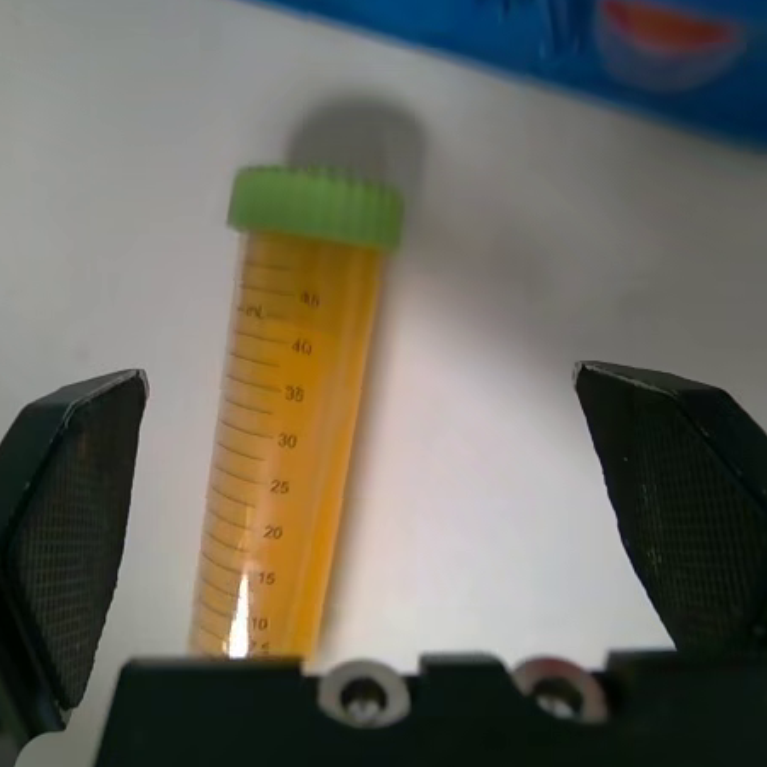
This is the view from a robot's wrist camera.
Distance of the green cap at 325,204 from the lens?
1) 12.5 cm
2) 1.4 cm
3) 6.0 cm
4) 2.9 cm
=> 1)
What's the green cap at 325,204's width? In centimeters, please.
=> 1.2 cm
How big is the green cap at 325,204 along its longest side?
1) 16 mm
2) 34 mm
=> 2)
